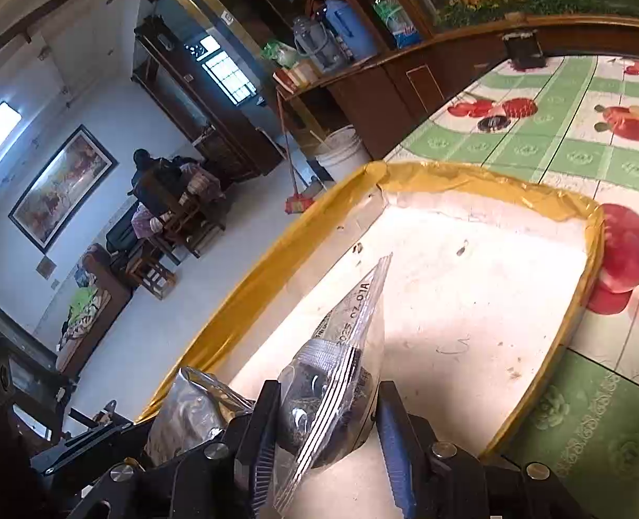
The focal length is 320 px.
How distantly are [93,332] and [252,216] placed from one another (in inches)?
112.30

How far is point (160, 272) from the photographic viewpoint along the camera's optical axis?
10.204ft

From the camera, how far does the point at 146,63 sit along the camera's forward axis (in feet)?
11.414

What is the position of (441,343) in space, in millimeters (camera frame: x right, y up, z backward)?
(64, -43, -156)

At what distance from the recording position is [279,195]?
2.899m

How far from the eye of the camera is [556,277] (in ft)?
0.447

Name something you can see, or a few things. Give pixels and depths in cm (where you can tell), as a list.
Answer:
- foil packet [193,412]: 14.2 cm
- green fruit-print tablecloth [634,166]

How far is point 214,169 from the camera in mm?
4097

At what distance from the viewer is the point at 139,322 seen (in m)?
3.024

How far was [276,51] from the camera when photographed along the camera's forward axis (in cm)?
160.9

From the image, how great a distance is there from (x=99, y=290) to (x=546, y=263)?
4712 millimetres

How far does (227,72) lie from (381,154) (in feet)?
11.997

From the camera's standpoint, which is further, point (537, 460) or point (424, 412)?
point (424, 412)

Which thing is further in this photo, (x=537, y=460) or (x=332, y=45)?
(x=332, y=45)

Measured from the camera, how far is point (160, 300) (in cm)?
300.6

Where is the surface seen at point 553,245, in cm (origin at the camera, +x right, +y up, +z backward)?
(13.0, 1.3, -14.7)

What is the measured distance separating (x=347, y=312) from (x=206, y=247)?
128.62 inches
